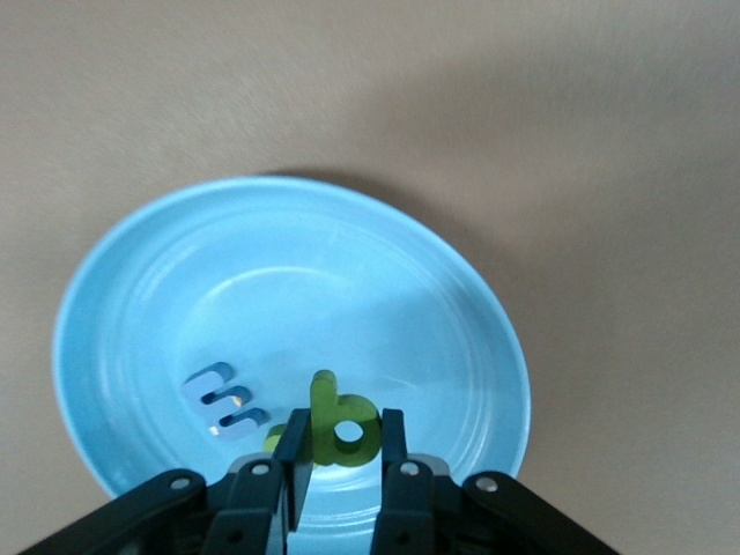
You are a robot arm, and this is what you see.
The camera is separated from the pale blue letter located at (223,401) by 20cm.
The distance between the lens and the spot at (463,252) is 18cm.
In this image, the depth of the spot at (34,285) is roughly 21cm.
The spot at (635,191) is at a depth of 17cm.
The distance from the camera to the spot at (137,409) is 21cm.
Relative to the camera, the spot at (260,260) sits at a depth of 19cm.
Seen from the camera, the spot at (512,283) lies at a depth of 19cm.
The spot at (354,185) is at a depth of 18cm.
